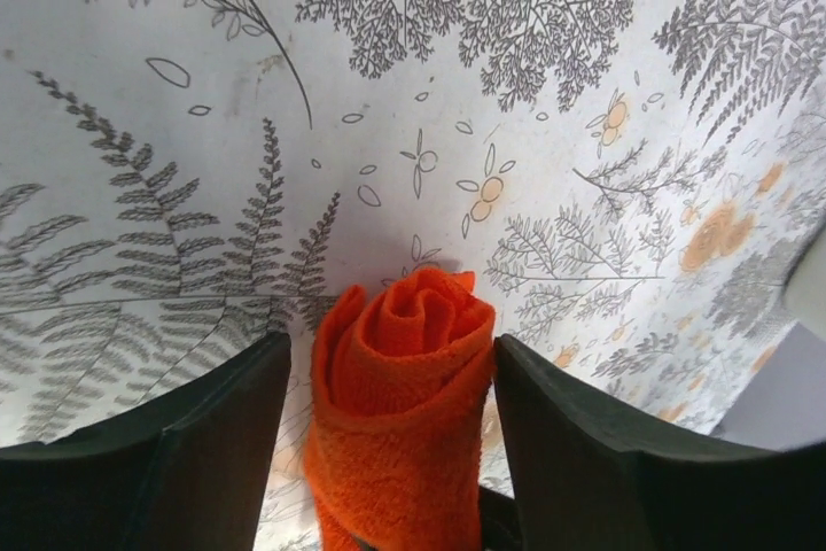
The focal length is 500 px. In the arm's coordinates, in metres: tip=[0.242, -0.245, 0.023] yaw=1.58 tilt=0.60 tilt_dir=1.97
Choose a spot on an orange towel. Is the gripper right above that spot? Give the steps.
Orange towel: pixel (402, 350)
Going straight down, the gripper lands at: (390, 345)
Offset right in the image ≈ -0.003 m
Offset up in the image ≈ 0.008 m
Image right, in the arm's axes = (cos(yaw), sin(yaw)) = (cos(1.58), sin(1.58)) = (-0.009, 1.000)
Image up, in the arm's axes = (-sin(yaw), cos(yaw)) = (-1.000, -0.009)
Move = offset right × image right + offset up × image up = -0.003 × (-0.009, 1.000) + 0.008 × (-1.000, -0.009) = (-0.008, -0.003) m
New position = tip + move = (0.242, -0.245) + (-0.008, -0.003) = (0.234, -0.248) m
Length of the move = √((-0.008)² + (-0.003)²) = 0.009 m
Lined up (within 0.02 m)? 0.009 < 0.02, so yes
